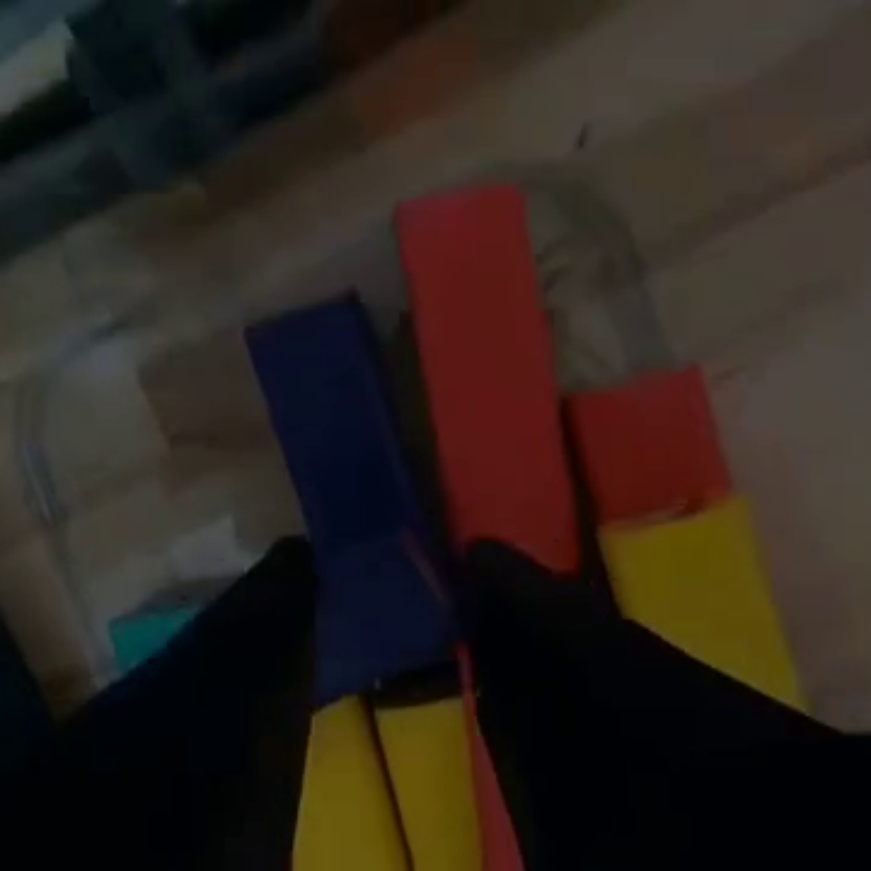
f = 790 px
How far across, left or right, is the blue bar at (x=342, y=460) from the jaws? Left by 0.7 cm.
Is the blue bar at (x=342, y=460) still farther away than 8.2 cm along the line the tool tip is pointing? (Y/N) N.
